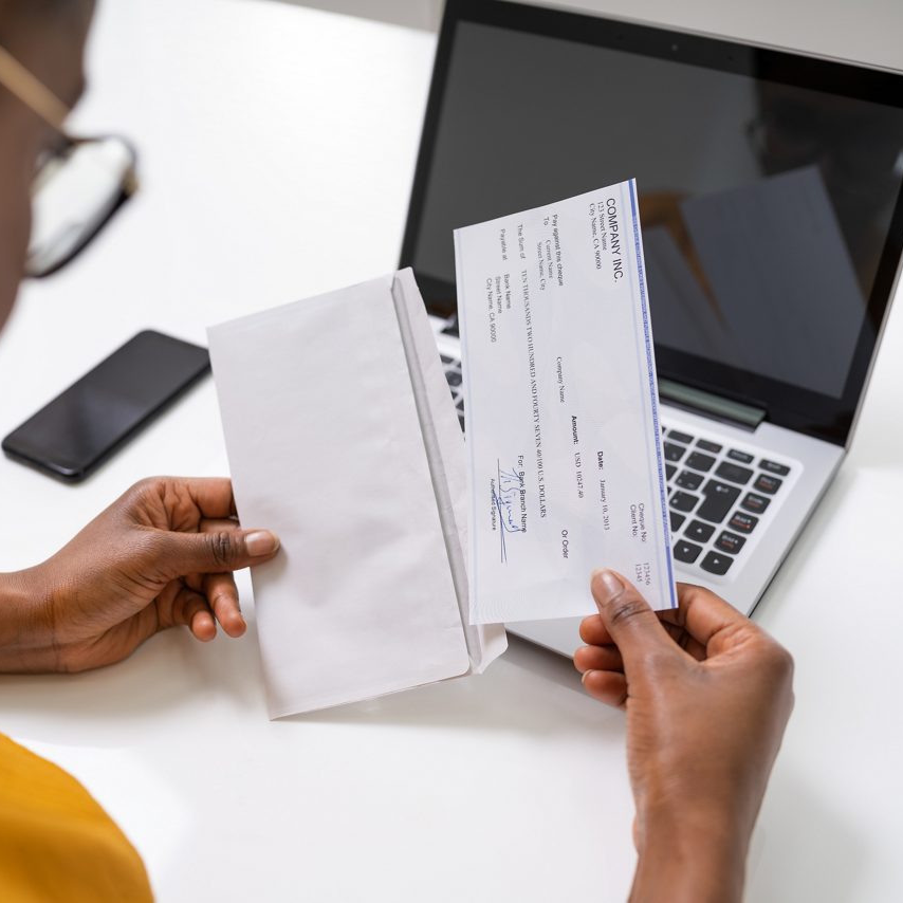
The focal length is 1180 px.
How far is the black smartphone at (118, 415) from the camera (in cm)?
101.2
